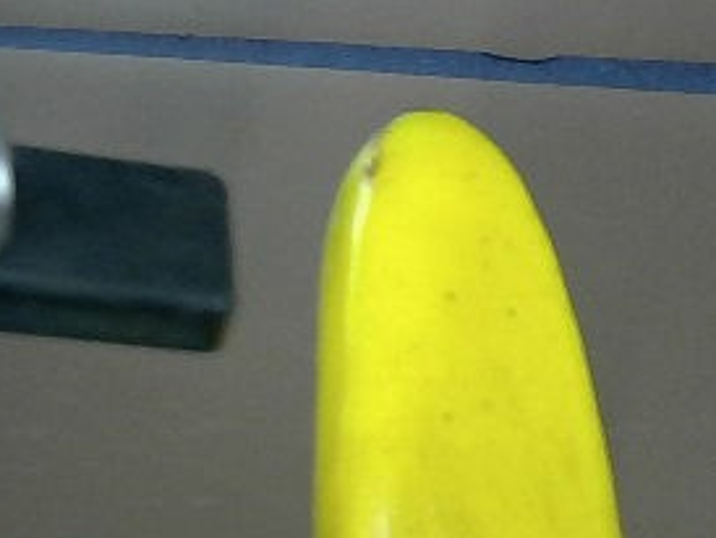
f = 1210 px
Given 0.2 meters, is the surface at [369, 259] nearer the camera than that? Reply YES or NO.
YES.

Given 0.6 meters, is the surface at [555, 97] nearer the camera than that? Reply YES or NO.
YES.

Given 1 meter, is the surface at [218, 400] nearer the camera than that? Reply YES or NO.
YES.

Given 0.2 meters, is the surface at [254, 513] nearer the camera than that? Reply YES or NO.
NO.

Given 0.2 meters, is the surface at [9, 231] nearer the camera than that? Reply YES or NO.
YES.

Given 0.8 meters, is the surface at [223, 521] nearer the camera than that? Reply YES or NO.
YES.

